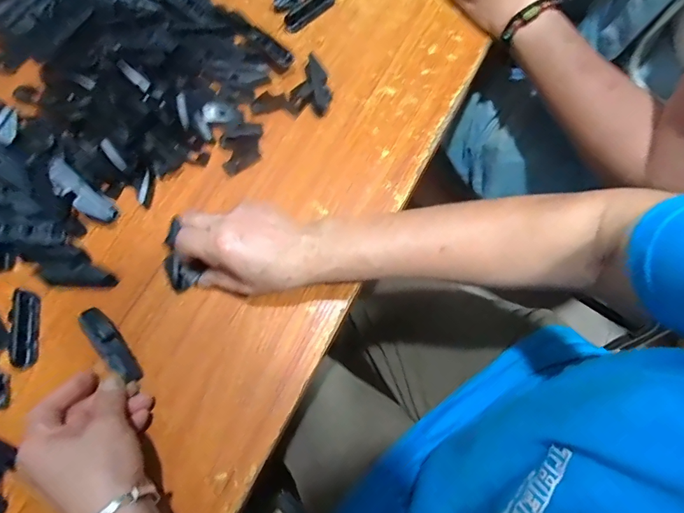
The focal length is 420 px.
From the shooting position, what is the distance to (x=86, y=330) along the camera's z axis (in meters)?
0.375

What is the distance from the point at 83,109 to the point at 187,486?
0.388m

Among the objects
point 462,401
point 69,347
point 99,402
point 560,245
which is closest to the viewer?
point 560,245

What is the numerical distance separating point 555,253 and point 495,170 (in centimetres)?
27.4

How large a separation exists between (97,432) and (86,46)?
16.34 inches

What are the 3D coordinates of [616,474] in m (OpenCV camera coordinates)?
(0.138, 0.109, 0.211)

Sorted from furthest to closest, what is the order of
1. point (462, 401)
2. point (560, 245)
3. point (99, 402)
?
1. point (462, 401)
2. point (99, 402)
3. point (560, 245)

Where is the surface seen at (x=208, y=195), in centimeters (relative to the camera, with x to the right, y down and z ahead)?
(-13.8, -6.3, 43.4)

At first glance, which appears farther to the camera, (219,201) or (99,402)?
(219,201)

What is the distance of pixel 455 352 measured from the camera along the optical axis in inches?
19.86

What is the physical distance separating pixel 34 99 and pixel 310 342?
1.386 feet

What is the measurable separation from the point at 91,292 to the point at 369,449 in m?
0.336

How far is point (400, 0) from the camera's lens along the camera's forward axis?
19.75 inches

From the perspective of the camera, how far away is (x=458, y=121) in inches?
22.34

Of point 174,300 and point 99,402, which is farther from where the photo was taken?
point 174,300

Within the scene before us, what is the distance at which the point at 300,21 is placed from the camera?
1.642ft

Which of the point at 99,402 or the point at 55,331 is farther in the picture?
the point at 55,331

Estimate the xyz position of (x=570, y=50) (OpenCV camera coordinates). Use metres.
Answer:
(0.223, -0.200, 0.409)

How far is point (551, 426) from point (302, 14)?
489 millimetres

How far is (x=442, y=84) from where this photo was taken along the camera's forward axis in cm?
46.3

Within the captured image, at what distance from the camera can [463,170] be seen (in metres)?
0.590

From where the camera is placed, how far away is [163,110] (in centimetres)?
43.5

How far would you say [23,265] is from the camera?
0.412 m
